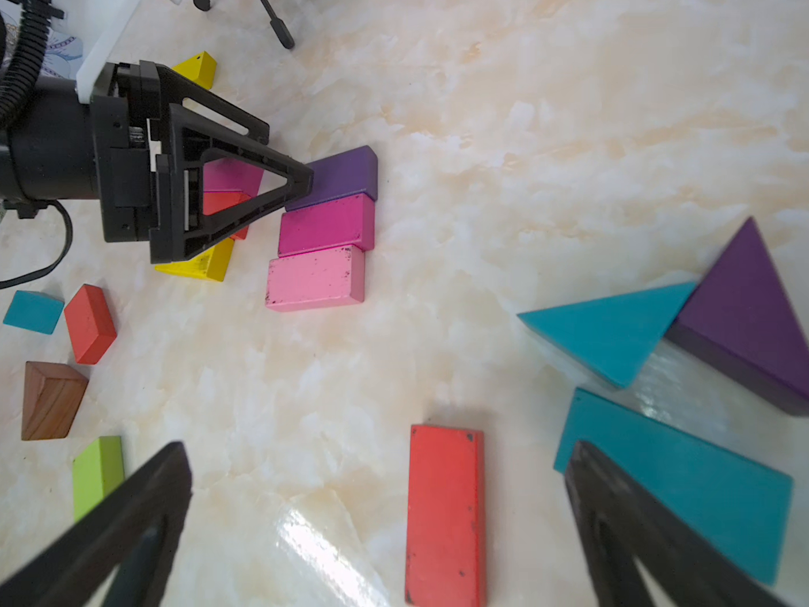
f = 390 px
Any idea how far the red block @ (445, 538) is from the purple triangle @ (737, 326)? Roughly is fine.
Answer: 12 cm
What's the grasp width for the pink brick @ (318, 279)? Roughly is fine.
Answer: 3 cm
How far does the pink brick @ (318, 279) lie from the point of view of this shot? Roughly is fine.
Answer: 22 cm
